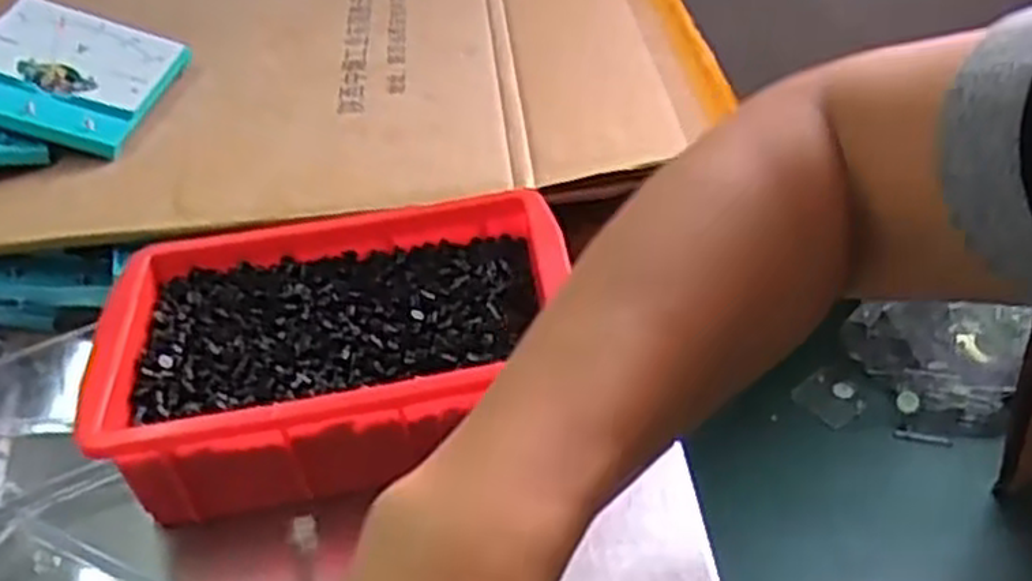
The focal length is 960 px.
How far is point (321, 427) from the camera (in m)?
0.416
